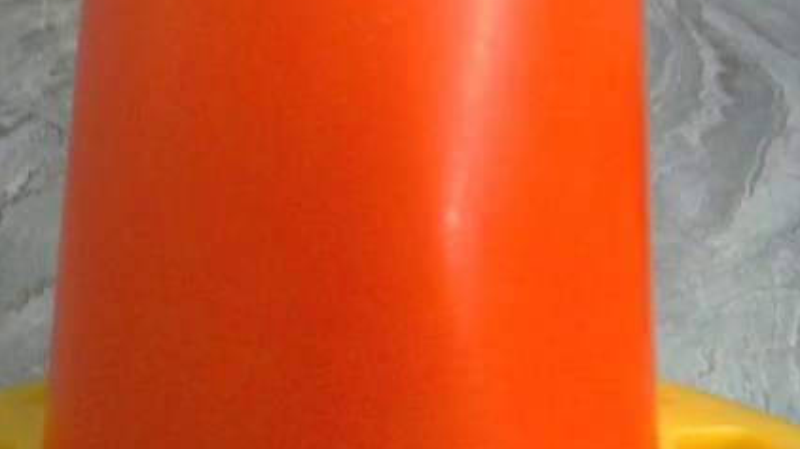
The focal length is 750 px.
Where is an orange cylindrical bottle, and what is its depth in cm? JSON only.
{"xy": [357, 338], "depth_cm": 4.9}
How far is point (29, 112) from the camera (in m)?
0.396
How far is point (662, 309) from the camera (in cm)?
30.6
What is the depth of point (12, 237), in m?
0.327
